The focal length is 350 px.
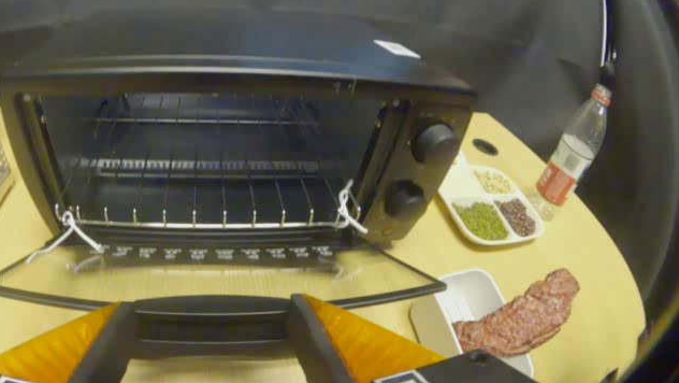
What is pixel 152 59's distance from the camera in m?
0.16

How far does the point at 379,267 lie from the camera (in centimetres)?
33.6

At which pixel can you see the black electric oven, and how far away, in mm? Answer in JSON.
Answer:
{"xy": [225, 79], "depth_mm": 169}

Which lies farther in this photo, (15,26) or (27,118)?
(15,26)

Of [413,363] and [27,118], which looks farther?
[27,118]

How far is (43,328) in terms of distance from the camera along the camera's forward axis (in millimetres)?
178

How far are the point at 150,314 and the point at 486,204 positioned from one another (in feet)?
1.42

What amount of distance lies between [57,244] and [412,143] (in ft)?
1.02

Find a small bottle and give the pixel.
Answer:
[574, 154]

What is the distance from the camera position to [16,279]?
0.636 feet

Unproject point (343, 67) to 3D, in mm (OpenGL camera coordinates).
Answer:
(7, 89, -210)

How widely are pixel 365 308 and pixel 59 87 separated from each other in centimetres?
30.6

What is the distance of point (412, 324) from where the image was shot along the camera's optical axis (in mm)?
291

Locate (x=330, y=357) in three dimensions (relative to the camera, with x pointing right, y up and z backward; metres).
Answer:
(0.002, -0.062, -0.103)

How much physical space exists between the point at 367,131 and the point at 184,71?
0.504 ft

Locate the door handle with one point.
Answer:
[212, 326]

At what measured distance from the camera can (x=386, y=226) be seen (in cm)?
31.9

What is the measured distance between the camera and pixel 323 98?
0.656 feet

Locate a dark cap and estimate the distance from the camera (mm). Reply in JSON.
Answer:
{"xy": [485, 145], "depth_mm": 632}

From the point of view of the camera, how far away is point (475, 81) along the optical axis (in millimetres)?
705

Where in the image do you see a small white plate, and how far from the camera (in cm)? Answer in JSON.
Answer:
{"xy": [461, 299], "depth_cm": 31.5}

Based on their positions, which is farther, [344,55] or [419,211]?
[419,211]
